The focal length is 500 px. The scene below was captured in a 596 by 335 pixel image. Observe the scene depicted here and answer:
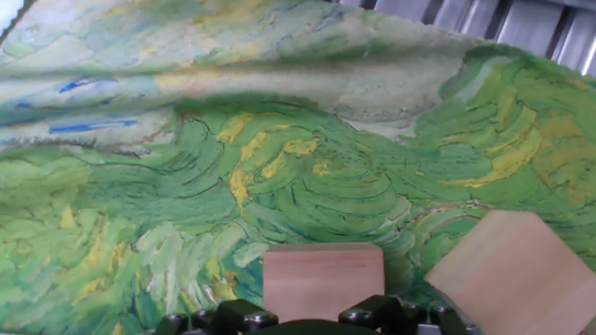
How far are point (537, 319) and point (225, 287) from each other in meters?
0.173

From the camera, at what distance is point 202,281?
306 millimetres

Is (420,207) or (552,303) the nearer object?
(552,303)

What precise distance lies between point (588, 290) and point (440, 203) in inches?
3.63

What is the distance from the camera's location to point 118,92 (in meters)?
0.293

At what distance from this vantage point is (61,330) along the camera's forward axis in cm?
30.7

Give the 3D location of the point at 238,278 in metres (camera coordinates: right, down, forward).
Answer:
(-0.036, 0.068, 0.305)

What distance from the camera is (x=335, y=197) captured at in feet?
1.005

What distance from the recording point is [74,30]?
31.7cm

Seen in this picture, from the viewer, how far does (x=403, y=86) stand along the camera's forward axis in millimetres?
297

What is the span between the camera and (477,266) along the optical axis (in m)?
0.245

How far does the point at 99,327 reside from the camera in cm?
30.6

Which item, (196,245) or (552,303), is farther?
(196,245)

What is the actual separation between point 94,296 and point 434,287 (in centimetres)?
20.2

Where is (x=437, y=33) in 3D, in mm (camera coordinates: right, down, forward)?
(87, -84, 310)

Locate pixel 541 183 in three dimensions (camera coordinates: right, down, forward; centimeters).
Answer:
(15.1, 1.0, 30.3)

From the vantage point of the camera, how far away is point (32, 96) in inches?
11.61

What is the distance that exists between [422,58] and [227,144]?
13.1 centimetres

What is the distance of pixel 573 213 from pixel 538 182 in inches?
1.11

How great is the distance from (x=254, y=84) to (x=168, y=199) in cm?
8.9

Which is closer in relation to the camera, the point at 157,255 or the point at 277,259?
the point at 277,259
